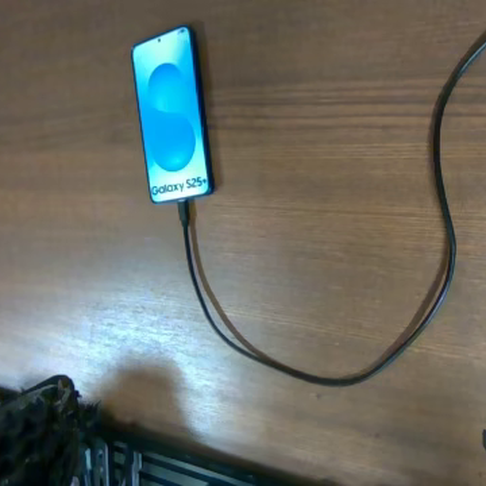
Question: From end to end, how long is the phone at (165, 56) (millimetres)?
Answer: 160mm

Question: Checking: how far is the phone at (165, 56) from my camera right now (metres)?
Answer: 0.419m

